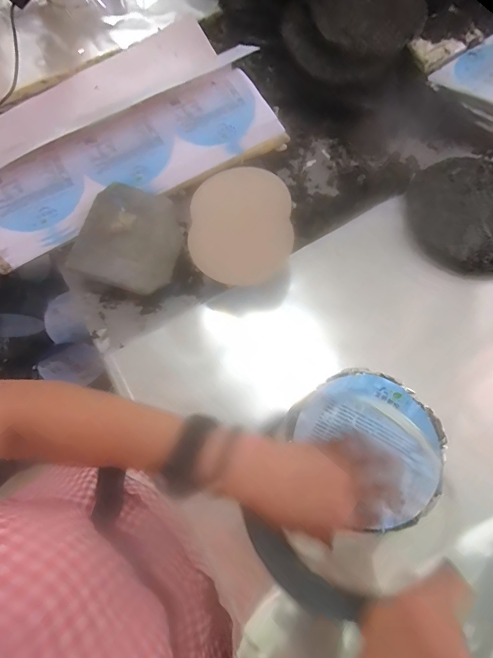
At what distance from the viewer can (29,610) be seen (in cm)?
18.3

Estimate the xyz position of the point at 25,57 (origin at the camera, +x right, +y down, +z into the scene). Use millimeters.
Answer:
(-469, -579, 781)

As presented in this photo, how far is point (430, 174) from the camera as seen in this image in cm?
57.7

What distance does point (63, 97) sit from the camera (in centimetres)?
68.0

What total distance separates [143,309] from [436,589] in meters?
0.45

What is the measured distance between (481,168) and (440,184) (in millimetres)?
73

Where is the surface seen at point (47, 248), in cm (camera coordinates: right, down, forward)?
(-30.0, -12.3, 56.5)

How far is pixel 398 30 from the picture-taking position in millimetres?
618

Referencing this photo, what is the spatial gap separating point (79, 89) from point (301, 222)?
486 millimetres

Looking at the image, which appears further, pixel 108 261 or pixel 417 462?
pixel 108 261

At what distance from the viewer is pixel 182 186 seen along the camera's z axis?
1.937ft

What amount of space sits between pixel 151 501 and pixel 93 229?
0.38 metres

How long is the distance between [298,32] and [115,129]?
354 millimetres

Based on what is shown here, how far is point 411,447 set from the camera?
40.6cm

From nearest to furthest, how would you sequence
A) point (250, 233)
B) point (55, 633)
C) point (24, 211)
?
point (55, 633) → point (250, 233) → point (24, 211)

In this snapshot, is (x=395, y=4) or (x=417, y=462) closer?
(x=417, y=462)

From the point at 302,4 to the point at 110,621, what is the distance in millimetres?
826

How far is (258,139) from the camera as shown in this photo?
606 millimetres

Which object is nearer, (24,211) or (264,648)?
(264,648)

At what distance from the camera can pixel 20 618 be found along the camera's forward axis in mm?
179

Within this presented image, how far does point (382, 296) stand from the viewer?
1.792ft

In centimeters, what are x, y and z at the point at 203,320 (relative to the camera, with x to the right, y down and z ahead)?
(-6.2, -1.3, 54.0)

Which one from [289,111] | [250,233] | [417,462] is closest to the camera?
[417,462]
